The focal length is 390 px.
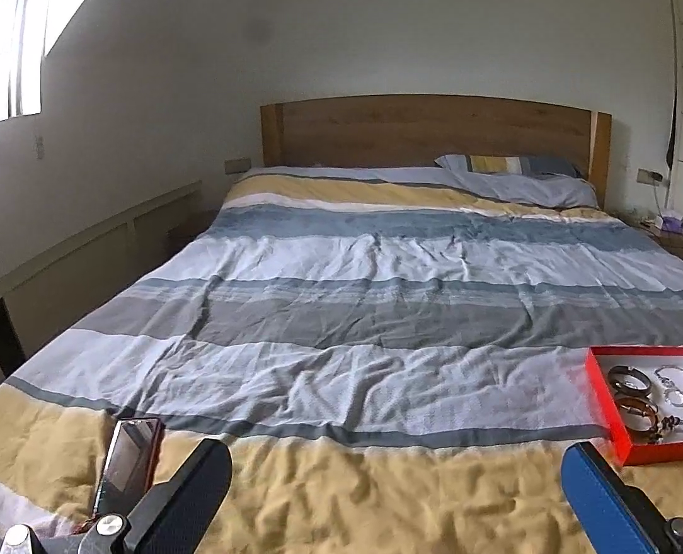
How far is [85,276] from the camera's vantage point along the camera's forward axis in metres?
1.354

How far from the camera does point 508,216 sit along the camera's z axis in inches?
53.11

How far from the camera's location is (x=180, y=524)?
73 millimetres

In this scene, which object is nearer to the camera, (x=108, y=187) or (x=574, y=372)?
(x=574, y=372)

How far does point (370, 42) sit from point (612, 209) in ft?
5.322

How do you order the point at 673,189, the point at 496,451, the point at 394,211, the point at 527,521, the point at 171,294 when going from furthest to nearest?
1. the point at 673,189
2. the point at 394,211
3. the point at 171,294
4. the point at 496,451
5. the point at 527,521

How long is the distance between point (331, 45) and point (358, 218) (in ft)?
3.823

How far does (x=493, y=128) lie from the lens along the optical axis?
1.772 metres

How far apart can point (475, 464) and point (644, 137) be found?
2.259m

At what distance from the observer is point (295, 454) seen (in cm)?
39.7

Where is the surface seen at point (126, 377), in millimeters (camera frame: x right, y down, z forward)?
(-350, 145, 538)

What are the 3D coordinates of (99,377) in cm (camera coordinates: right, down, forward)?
(-41.2, 14.9, 54.5)

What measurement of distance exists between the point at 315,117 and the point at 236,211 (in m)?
0.780

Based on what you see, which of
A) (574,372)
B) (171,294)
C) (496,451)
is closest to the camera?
(496,451)

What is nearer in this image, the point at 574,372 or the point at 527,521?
the point at 527,521

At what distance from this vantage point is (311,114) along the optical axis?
6.351 ft

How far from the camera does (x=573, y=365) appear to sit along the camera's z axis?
0.502 m

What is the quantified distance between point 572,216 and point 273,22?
184.3cm

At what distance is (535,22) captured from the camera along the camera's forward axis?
156.9 centimetres

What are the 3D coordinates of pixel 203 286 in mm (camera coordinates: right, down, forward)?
(-315, 15, 846)

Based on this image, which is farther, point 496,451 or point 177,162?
point 177,162

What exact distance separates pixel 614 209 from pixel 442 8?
4.834 ft

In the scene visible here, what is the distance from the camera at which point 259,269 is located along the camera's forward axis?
0.943 meters
